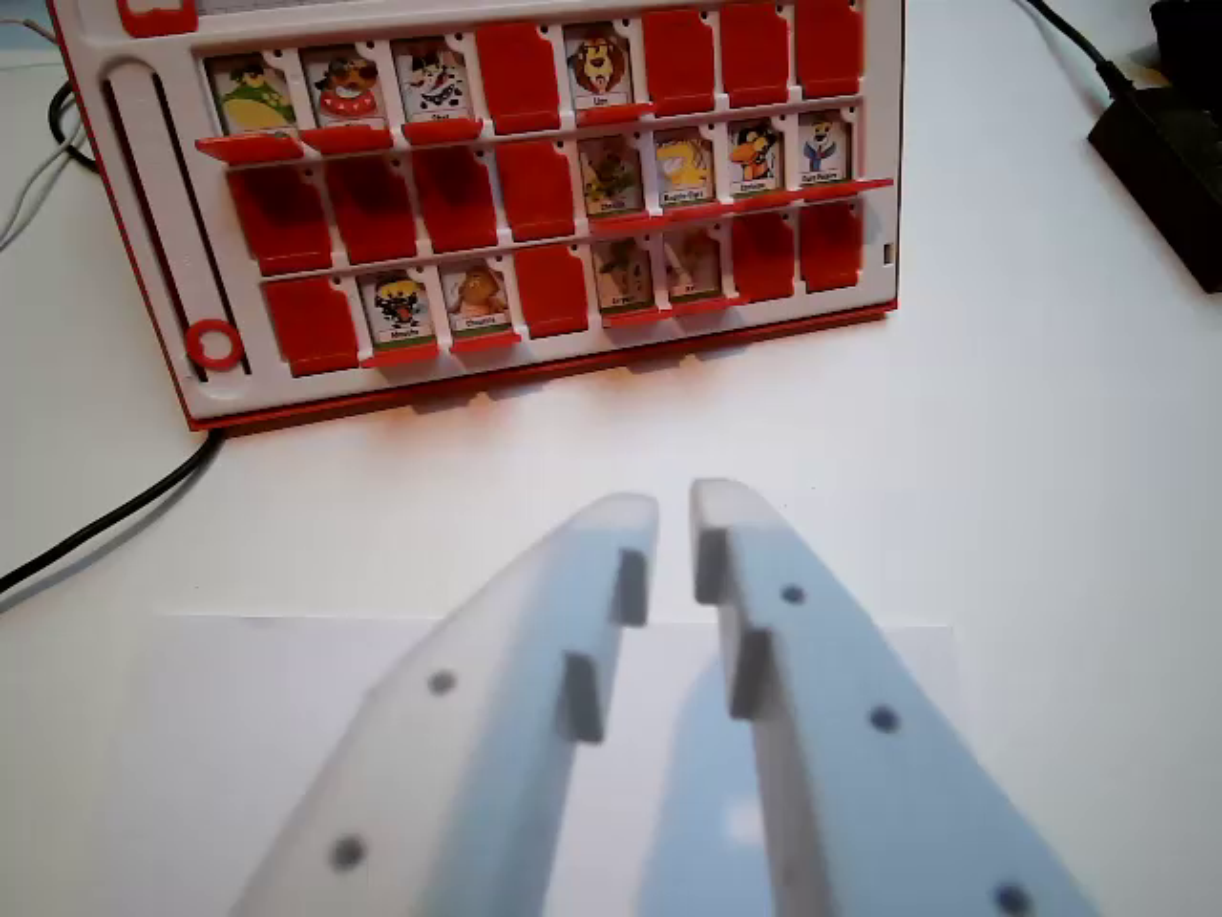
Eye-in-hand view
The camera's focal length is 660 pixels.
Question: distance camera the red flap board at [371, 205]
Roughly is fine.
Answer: 25 cm

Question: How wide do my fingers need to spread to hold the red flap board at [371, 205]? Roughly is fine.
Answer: 3 cm

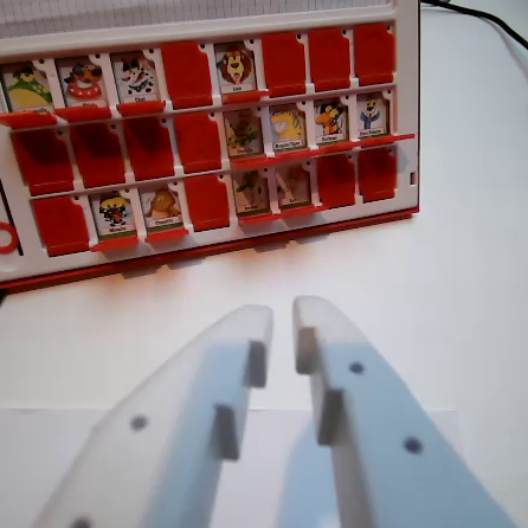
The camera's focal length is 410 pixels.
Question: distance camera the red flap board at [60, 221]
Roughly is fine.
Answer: 26 cm

